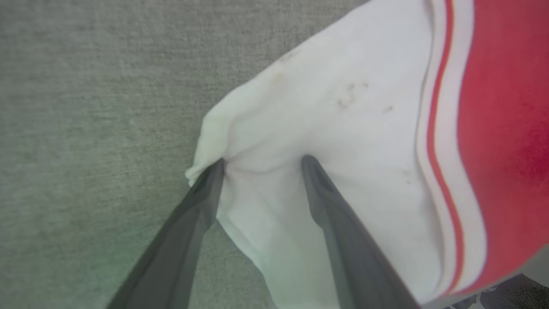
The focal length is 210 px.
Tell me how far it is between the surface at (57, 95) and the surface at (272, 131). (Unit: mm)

76 millimeters

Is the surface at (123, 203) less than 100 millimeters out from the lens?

yes

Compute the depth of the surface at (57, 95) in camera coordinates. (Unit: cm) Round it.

6 centimeters

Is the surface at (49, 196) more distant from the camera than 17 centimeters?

no

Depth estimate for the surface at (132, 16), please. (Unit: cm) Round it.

6 centimeters

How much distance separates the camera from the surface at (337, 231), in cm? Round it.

7 centimeters

